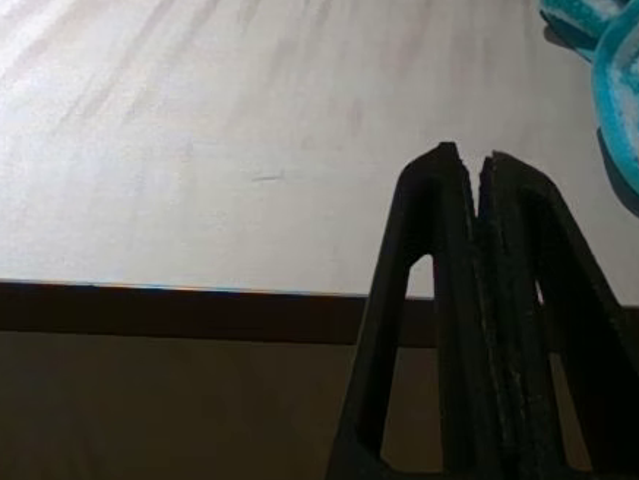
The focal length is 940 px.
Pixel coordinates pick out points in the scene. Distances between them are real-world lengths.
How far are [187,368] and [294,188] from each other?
0.217 feet

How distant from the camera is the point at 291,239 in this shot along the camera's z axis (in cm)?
28.9

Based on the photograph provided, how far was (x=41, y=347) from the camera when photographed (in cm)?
28.5

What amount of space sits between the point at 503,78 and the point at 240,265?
5.76 inches

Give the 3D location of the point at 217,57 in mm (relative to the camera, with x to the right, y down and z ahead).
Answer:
(-38, -71, 372)

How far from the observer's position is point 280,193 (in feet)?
1.002

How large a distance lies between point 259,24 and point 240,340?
0.165 meters

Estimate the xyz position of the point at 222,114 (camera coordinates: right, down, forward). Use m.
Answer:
(-0.033, -0.044, 0.340)

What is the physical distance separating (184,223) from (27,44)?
130 millimetres

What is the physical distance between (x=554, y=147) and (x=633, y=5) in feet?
0.181

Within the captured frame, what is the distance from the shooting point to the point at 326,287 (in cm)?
27.2

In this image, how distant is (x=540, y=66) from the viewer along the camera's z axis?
372 mm

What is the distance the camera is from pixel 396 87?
1.172ft

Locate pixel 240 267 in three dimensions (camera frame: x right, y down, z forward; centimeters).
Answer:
(-2.2, 0.8, 27.9)

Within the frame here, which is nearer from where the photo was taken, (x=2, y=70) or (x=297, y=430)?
(x=297, y=430)

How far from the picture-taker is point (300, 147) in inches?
12.85

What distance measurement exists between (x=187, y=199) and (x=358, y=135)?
0.066 metres

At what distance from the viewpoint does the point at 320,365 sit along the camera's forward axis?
0.284 metres

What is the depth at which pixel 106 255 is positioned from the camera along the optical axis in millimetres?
281

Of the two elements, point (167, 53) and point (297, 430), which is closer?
point (297, 430)
